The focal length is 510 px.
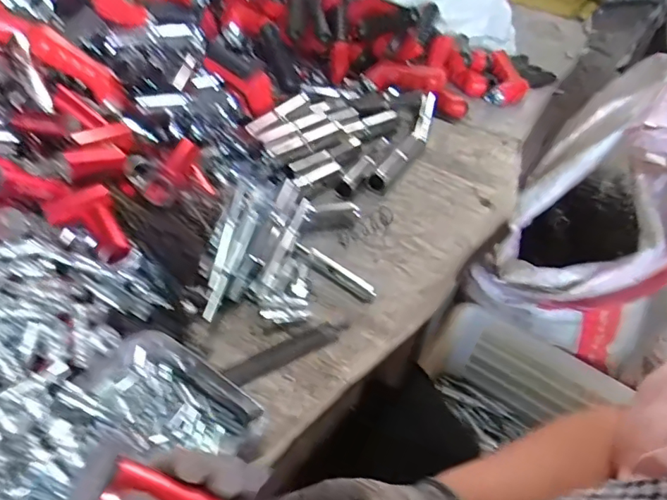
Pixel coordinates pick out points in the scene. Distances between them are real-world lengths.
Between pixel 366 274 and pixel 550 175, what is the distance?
0.39 m

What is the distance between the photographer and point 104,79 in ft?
2.29

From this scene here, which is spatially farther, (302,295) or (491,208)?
(491,208)

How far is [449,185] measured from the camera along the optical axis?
2.416ft

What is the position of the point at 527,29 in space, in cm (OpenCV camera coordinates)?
(42.4, -47.8, 112.5)

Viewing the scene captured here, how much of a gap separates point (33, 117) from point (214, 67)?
28.5cm

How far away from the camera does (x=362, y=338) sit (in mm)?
541

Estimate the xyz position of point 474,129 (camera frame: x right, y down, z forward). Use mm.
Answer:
(236, -200, 851)

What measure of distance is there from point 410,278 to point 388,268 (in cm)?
3.0

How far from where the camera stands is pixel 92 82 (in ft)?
2.29

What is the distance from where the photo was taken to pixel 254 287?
55.9 centimetres

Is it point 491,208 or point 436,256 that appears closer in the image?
point 436,256

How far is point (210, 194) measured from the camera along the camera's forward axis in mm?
622

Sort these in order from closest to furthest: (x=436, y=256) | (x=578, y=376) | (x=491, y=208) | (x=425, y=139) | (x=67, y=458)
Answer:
(x=67, y=458), (x=436, y=256), (x=491, y=208), (x=425, y=139), (x=578, y=376)

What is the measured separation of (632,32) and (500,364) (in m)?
0.83

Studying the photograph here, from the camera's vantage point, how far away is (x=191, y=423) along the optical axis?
1.466 feet

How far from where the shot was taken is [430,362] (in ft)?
3.59

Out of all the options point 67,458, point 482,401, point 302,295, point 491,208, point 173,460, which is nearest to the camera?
point 173,460

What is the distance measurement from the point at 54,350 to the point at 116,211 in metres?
0.16

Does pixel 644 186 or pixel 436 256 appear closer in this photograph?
pixel 436 256

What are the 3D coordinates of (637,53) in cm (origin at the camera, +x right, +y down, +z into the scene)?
(71.8, -46.1, 121.3)

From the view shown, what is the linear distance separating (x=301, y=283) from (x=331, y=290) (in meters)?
0.04

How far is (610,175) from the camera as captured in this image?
966mm
